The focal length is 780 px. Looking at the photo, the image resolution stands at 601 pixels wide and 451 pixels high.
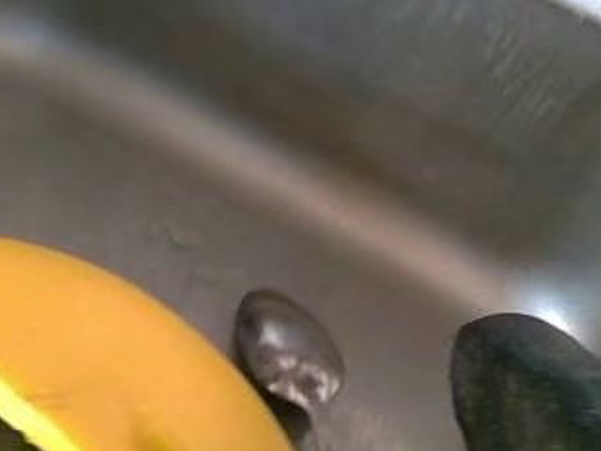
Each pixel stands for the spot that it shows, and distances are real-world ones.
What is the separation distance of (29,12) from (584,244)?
0.266 meters

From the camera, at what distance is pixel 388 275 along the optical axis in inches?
14.58

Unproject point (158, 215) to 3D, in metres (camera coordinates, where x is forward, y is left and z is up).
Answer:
(0.352, 0.065, 0.004)

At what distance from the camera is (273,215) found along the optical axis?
0.370 meters

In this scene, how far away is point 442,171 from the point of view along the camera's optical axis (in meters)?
0.356

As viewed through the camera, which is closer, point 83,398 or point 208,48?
point 83,398

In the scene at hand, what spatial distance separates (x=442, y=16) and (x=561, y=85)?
53 mm

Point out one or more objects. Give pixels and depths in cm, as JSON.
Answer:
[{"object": "metal spoon", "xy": [302, 369], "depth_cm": 32.5}]

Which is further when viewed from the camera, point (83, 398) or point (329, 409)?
point (329, 409)

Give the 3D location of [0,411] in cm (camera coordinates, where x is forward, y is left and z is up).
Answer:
(6.3, 2.5, -1.6)

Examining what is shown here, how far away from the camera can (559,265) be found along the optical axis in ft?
1.155

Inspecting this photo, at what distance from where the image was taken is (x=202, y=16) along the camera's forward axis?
13.60 inches

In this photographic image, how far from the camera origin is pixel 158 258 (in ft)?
1.114

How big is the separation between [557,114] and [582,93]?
0.014m

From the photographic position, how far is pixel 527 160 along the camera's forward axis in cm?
33.9

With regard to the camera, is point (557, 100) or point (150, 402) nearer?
point (150, 402)

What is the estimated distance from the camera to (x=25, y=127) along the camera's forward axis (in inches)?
13.82
